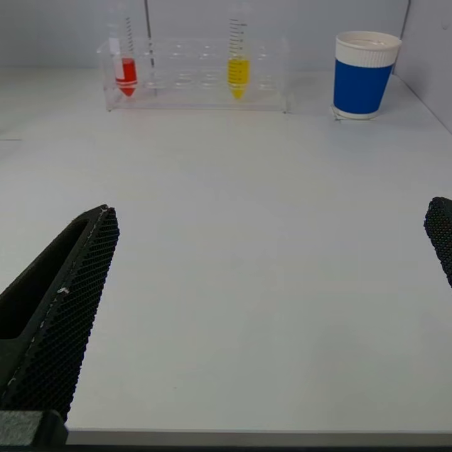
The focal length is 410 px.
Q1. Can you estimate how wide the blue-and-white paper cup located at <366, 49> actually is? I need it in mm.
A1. 64 millimetres.

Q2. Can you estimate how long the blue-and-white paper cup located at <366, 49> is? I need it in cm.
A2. 11.0 centimetres.

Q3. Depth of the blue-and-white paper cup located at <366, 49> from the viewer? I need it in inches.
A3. 18.1 inches.

